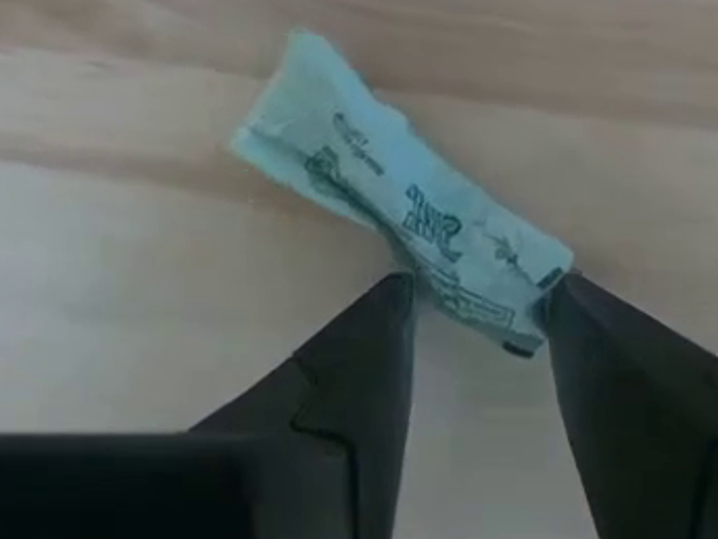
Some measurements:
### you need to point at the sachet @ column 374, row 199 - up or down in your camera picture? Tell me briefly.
Up from the camera's view.

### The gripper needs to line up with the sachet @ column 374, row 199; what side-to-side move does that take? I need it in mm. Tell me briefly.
Maybe 17 mm left.

